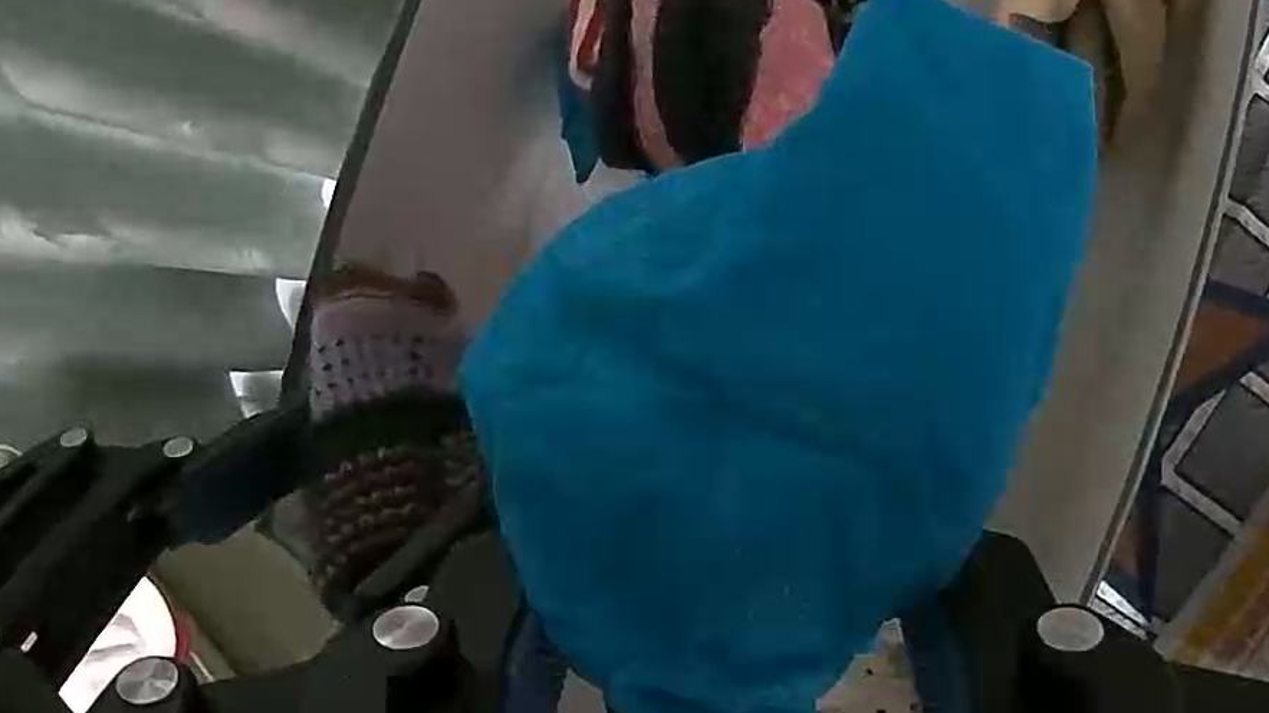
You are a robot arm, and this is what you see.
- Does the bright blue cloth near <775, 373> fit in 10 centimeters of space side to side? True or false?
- True
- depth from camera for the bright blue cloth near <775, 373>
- 8.2 centimeters
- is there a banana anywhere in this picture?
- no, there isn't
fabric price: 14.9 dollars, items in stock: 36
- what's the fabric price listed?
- the fabric price is 14.9 dollars.
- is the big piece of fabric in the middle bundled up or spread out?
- it's mostly spread out, with a few soft creases.
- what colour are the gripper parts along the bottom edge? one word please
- black
